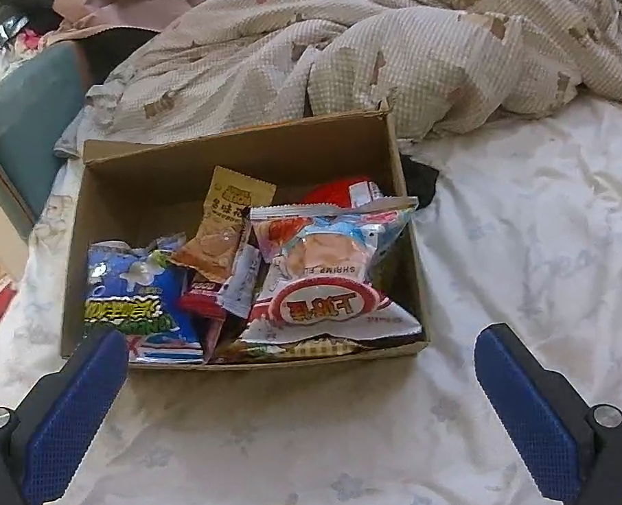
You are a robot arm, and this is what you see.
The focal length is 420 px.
Question: What depth does the camera see the spot at (279, 30) at in metres?
Answer: ~0.649 m

Question: The spot at (156, 19) is it farther from camera than the spot at (208, 105)?
Answer: yes

Question: Tell me if the spot at (253, 202) is farther away than the spot at (335, 306).
Answer: yes

Question: Any idea how far the spot at (156, 19) is from the spot at (335, 306) in metres?
Answer: ~1.047 m

Question: Measure how much further back the spot at (96, 121) is relative to the spot at (296, 177). Answer in metres.
Answer: ~0.369 m

Question: Measure the spot at (253, 202) to the spot at (279, 30), straight line. Answer in metres.
Answer: ~0.435 m

